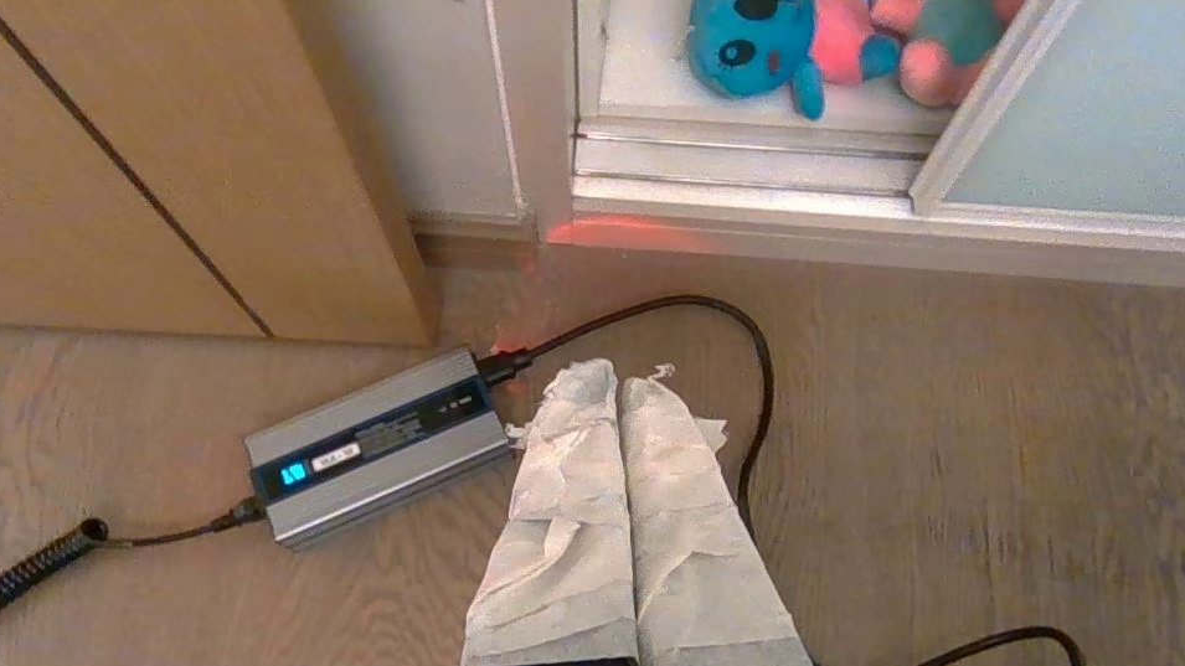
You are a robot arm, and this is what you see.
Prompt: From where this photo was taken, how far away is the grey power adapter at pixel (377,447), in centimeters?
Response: ~71.8 centimeters

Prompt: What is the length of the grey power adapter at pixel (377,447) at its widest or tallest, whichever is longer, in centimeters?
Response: ~22.0 centimeters

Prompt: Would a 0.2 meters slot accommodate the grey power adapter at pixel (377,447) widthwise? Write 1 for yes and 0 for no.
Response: 1

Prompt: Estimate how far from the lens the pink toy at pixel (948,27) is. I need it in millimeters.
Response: ~709 millimeters

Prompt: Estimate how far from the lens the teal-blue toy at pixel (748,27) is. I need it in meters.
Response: ~0.712 meters

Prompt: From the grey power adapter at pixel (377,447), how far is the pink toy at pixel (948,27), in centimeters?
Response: ~62.5 centimeters

